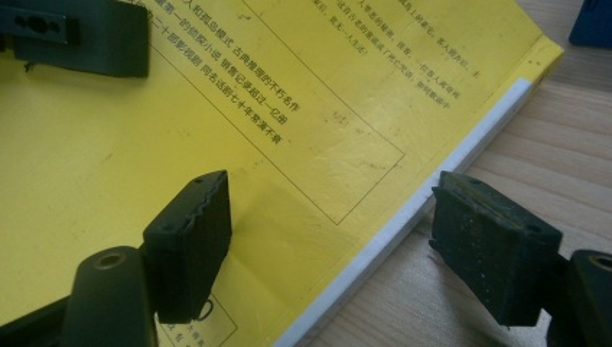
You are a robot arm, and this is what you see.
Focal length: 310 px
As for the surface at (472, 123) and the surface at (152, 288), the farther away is the surface at (472, 123).
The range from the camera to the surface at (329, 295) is 0.09m.
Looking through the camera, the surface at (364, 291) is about 0.10m away.
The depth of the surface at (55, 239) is 0.10m.
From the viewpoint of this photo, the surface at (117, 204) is 0.10m away.
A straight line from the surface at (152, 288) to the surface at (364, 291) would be 0.07m long.
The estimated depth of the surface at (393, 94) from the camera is 0.10m.
